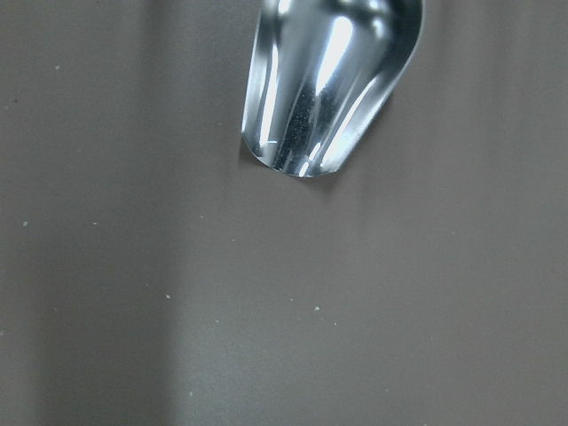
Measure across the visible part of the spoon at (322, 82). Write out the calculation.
Actual size ≈ 9.2 cm
Opposite edges: (249, 71), (391, 93)
Size in the image = sqrt((391 - 249)^2 + (93 - 71)^2) = 144 px
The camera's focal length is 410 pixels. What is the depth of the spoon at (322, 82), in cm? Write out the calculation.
Distance from the camera = focal length * actual size / size in the image = 410 * 9.2 / 144 = 26.2 cm
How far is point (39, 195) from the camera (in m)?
0.267
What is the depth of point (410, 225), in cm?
29.4
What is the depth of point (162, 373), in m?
0.279
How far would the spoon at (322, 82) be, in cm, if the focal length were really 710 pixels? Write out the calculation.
Distance from the camera = focal length * actual size / size in the image = 710 * 9.2 / 144 = 45.4 cm
